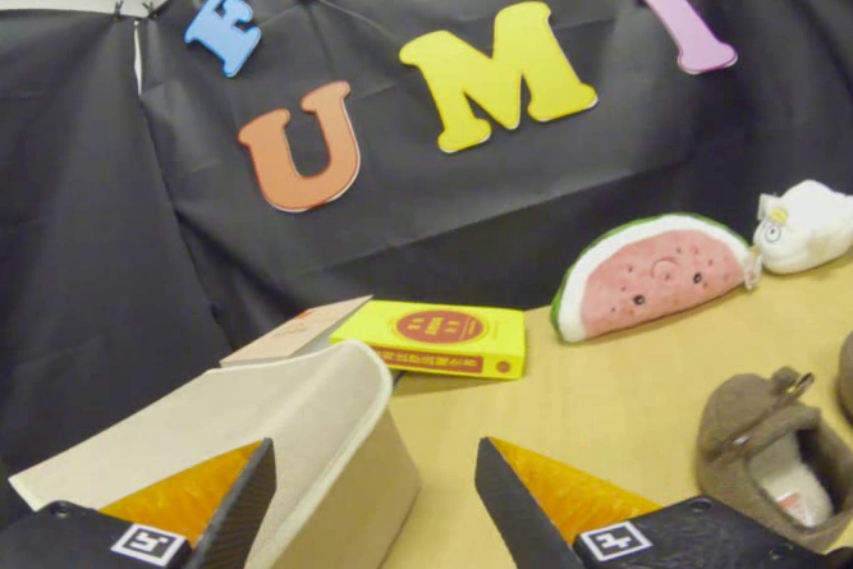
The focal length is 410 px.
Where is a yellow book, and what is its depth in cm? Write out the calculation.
Location: (430, 338)
Opposite edges: (334, 331), (524, 345)
Span in the image = √((524 - 334)² + (345 - 331)²) = 191 px
Actual span ≈ 26.2 cm
Depth = focal length · actual span / span in the image = 410 · 26.2 / 191 = 56.2 cm
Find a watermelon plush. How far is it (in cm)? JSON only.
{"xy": [668, 261], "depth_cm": 46.6}
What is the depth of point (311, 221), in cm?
100.5
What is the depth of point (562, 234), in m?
0.814
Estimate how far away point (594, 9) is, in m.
0.669
